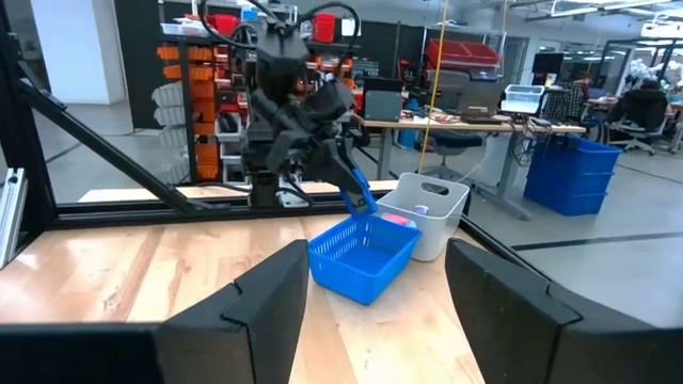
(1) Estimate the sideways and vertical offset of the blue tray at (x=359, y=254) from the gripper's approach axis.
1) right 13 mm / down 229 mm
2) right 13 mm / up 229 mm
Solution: 1
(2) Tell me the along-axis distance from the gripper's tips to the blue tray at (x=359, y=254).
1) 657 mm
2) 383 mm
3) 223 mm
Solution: 2
